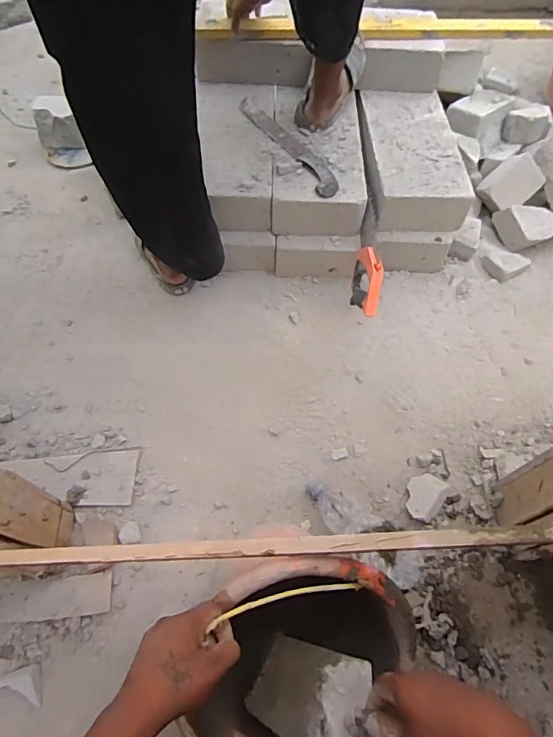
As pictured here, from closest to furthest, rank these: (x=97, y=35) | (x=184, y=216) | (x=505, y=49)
(x=97, y=35)
(x=184, y=216)
(x=505, y=49)

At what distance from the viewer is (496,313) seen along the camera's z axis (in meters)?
1.096

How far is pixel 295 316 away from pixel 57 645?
0.775m

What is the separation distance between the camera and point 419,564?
79.5cm

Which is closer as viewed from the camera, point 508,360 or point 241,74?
point 508,360

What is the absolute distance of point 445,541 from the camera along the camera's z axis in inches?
20.57

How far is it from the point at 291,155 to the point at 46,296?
0.678 metres

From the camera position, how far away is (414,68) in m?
1.182

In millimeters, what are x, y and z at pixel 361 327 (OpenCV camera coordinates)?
(201, -97, 1072)

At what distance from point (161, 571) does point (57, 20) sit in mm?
799

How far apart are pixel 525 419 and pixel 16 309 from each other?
117.8 cm

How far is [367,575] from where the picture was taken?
544 mm

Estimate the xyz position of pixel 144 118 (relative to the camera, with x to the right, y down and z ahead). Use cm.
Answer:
(-16.3, -31.0, 56.6)

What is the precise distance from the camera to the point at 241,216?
1024mm

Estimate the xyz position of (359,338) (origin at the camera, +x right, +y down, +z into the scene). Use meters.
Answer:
(0.192, -0.070, 1.053)

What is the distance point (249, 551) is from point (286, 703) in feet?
0.626

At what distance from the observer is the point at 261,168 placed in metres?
1.033

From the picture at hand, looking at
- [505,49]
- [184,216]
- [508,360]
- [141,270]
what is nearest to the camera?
[184,216]

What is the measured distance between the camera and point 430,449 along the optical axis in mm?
922

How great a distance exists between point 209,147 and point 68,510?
2.751 ft

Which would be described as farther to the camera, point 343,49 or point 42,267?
point 42,267

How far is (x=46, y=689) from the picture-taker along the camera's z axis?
0.729m

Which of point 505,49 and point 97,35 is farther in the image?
point 505,49
